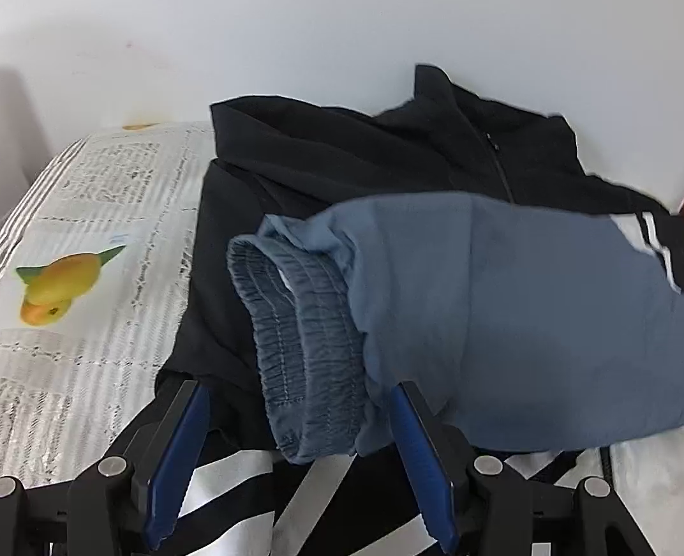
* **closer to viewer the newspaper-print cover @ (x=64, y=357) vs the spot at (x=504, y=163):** the newspaper-print cover @ (x=64, y=357)
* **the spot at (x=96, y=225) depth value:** 24 centimetres
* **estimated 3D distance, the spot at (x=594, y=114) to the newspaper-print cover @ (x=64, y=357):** 59 centimetres
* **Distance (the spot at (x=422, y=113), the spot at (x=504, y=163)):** 10 centimetres
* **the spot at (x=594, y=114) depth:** 40 centimetres
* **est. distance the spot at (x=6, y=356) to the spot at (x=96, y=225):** 12 centimetres
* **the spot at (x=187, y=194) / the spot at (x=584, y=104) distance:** 47 centimetres
